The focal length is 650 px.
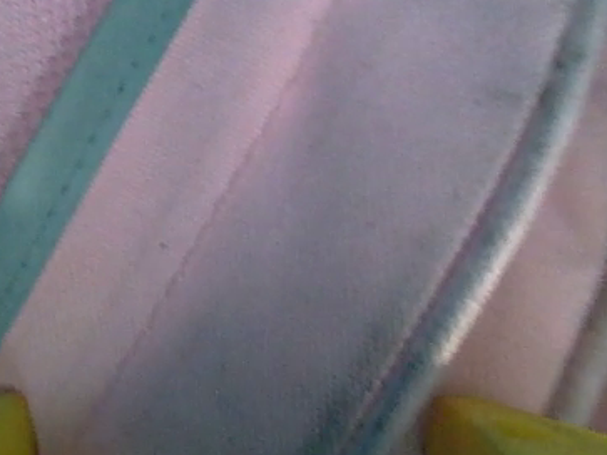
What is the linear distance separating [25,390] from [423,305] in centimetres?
5.6

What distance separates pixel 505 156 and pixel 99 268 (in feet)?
0.187

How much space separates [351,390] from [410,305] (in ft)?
0.046

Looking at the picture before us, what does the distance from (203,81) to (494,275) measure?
0.156 ft

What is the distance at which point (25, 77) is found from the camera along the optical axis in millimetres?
85

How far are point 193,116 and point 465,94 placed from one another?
37 millimetres

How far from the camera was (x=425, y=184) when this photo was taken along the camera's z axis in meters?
0.092

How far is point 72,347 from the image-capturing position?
0.088 m

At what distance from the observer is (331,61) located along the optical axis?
3.63 inches

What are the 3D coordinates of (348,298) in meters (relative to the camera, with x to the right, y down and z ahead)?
(0.006, 0.010, 0.092)

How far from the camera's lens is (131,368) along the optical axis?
0.090 m

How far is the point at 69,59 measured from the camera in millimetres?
85

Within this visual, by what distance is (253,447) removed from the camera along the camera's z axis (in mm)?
91

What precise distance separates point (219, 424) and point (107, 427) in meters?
0.016

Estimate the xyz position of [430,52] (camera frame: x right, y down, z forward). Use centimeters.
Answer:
(1.7, -2.4, 9.2)

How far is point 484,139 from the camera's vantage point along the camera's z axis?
0.091m

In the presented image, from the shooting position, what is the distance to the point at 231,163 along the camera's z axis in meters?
0.091

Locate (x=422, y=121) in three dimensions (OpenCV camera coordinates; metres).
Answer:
(0.016, -0.015, 0.092)
